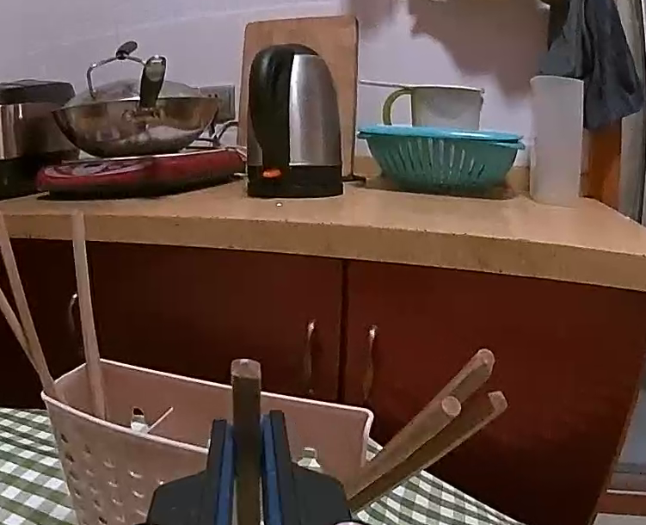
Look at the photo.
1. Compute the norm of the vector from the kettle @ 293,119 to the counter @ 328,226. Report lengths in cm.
approx. 23.4 cm
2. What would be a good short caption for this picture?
Robot gripper at a kitchen utensil basket
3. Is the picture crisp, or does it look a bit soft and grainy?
A bit soft and grainy
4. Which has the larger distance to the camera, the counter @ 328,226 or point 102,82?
point 102,82
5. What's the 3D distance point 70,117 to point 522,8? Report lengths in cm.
approx. 92.1 cm
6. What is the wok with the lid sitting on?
The wok is sitting on a red cooktop on the counter.
